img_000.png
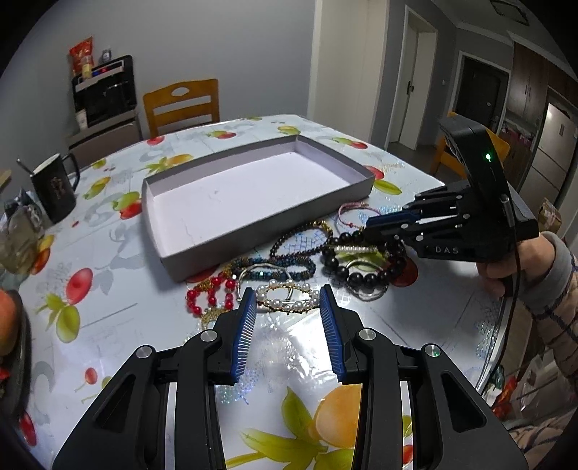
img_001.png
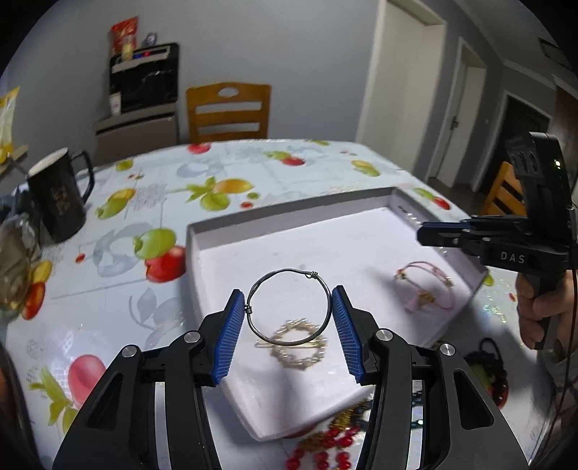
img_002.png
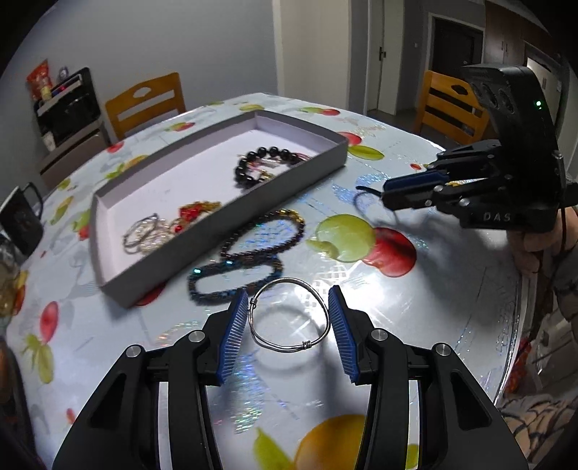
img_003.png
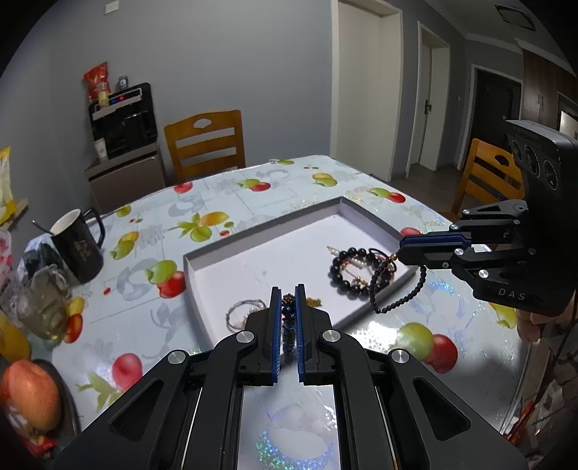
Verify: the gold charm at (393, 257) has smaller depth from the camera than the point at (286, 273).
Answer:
Yes
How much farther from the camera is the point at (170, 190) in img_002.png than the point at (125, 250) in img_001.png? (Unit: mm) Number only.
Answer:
42
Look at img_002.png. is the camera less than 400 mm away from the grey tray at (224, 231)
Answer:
Yes
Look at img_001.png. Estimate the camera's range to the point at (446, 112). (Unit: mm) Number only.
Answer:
1719
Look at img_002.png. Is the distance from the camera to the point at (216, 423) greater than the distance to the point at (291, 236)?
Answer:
No
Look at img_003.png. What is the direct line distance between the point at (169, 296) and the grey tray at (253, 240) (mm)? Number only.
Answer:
153
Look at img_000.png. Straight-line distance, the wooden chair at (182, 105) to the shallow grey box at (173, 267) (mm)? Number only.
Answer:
1200
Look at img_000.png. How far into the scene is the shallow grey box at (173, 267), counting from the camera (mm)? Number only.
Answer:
179
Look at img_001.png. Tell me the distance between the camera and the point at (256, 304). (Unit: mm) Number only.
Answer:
181
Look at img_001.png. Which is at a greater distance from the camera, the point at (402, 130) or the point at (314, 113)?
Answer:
point at (402, 130)
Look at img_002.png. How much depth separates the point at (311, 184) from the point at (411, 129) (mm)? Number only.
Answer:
2038
